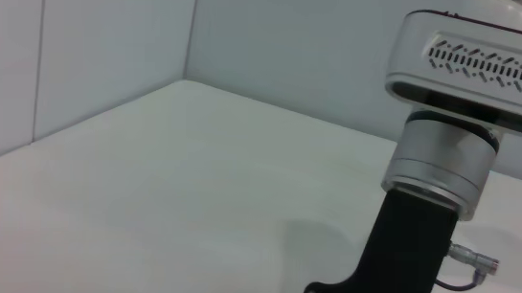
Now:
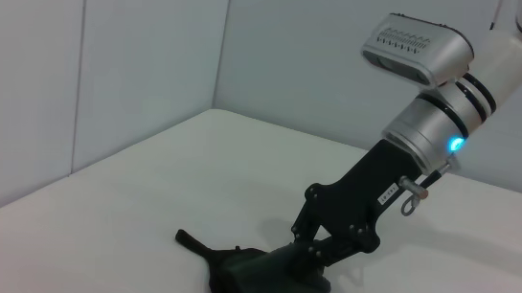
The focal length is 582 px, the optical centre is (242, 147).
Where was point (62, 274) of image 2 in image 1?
[19, 243]
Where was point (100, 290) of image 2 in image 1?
[59, 261]
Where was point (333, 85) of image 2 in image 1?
[307, 56]
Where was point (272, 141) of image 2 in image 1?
[244, 112]
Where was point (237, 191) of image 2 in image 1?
[206, 162]
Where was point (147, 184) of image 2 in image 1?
[113, 153]
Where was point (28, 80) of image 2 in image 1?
out of view
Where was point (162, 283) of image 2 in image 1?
[125, 254]
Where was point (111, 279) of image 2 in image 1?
[71, 249]
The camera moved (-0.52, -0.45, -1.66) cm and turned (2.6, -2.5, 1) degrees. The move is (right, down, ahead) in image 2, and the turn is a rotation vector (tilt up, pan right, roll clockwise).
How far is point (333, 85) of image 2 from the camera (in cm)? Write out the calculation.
Same point in image 1: (307, 56)
Lens distortion: small
Without the rotation = (307, 56) rotated by (-2.6, 2.5, -1) degrees = (331, 81)
Shift in y = 81 - 85 = -4 px, too small to triangulate
Estimated depth: about 91.0 cm
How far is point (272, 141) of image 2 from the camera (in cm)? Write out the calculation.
Same point in image 1: (244, 112)
Lens distortion: small
Without the rotation = (244, 112) rotated by (-2.6, 2.5, -1) degrees = (269, 138)
Shift in x = 269 - 272 = -3 px, too small to triangulate
Estimated depth: about 87.2 cm
